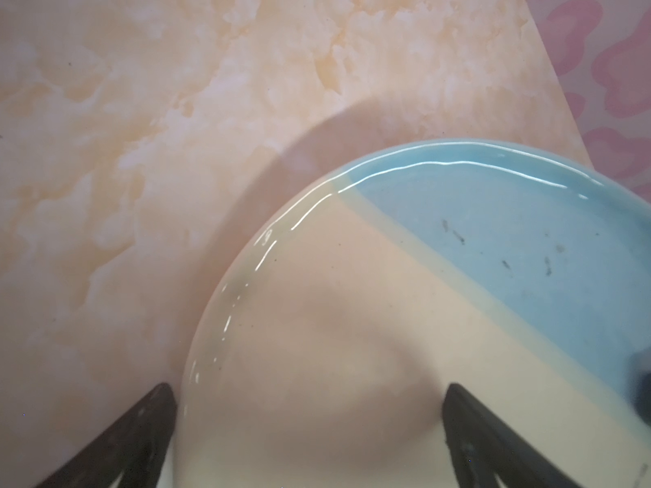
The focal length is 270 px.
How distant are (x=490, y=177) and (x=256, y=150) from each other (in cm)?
10.7

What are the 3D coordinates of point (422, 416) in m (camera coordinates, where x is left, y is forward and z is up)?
(-0.037, 0.110, -0.063)

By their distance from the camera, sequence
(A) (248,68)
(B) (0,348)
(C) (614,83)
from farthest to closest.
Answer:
(C) (614,83) → (A) (248,68) → (B) (0,348)

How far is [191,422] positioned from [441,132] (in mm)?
179

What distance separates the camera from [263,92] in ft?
0.38

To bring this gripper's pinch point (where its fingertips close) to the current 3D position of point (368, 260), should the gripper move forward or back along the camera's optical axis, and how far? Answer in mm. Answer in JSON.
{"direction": "forward", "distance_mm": 19}

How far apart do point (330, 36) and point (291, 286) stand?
11.6cm

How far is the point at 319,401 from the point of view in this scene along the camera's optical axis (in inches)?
3.94

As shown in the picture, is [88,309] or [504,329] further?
[504,329]

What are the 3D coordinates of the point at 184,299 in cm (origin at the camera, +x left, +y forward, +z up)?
(5.0, 9.4, -1.9)

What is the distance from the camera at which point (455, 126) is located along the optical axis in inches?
6.76

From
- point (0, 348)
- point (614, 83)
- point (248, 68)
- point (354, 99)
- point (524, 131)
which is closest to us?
point (0, 348)

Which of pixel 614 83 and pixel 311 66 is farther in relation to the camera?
pixel 614 83

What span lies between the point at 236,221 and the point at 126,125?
0.05 m

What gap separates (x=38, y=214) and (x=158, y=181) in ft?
0.12

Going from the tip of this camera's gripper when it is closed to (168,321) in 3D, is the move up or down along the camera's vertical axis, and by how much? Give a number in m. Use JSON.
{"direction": "up", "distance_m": 0.026}

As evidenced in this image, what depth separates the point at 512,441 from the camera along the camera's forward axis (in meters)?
0.07

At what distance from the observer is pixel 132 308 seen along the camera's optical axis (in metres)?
0.09

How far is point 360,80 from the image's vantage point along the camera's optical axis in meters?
0.14

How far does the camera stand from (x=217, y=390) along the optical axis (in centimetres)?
9.1

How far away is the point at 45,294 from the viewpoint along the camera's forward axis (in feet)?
0.25

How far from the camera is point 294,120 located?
0.397 feet

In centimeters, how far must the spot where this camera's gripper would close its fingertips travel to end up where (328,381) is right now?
1.2

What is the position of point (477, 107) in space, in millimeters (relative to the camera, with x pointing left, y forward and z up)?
(-97, 184, 82)

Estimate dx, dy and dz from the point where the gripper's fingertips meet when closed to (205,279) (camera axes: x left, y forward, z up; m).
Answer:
(0.036, 0.004, 0.039)

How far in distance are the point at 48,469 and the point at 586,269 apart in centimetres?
21.4

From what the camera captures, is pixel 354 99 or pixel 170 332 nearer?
pixel 170 332
